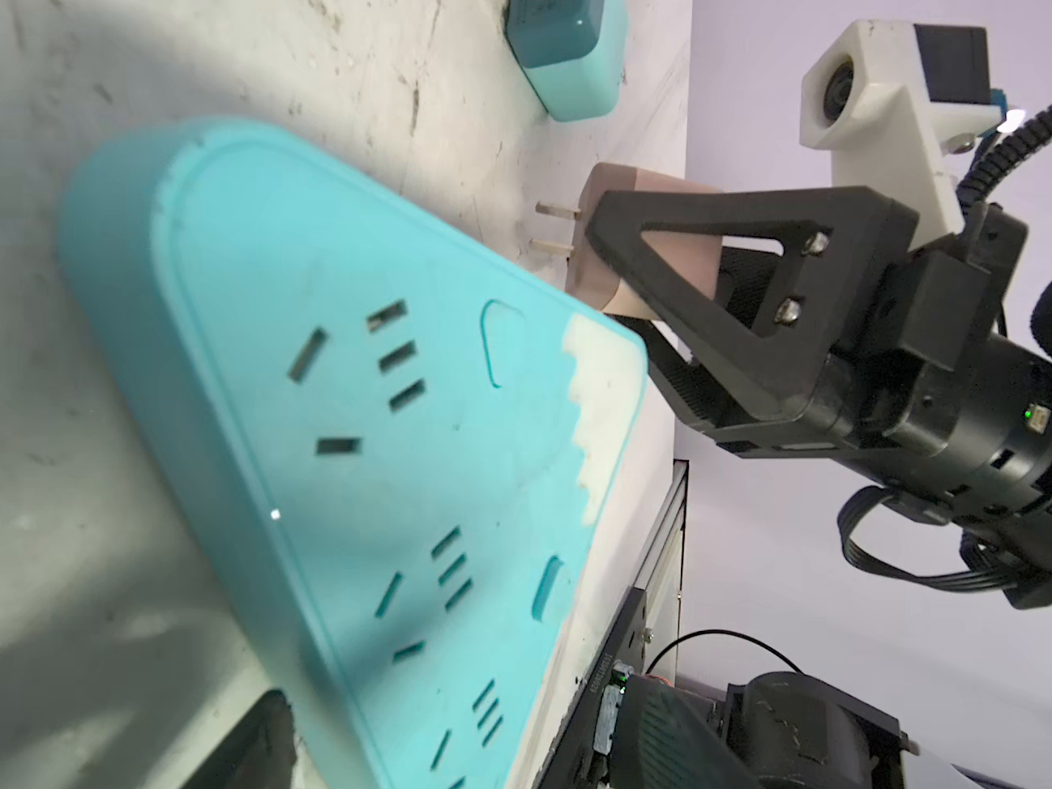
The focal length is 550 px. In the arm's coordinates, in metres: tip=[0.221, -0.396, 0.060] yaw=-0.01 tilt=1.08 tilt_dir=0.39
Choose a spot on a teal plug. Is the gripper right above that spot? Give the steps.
Teal plug: at (567, 19)
Where the gripper would land: (410, 703)
Offset right in the image ≈ 0.092 m
Offset up in the image ≈ 0.153 m
Image right, in the arm's axes = (cos(yaw), sin(yaw)) = (cos(-0.01), sin(-0.01)) = (1.000, -0.010)
Image up, in the arm's axes = (-sin(yaw), cos(yaw)) = (0.010, 1.000)
Move = offset right × image right + offset up × image up = 0.092 × (1.000, -0.010) + 0.153 × (0.010, 1.000) = (0.094, 0.152) m
New position = tip + move = (0.221, -0.396) + (0.094, 0.152) = (0.315, -0.244) m
Length of the move = √(0.094² + 0.152²) = 0.179 m
Lined up (within 0.02 m)? 0.179 ≥ 0.02, so no
